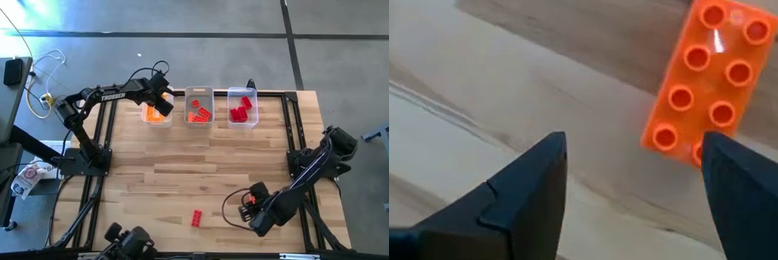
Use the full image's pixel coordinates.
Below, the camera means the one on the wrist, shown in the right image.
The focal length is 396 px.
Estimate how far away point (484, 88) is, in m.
0.18
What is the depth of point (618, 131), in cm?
17.5
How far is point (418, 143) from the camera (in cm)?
18.9
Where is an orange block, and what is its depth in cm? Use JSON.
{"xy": [711, 79], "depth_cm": 14.5}
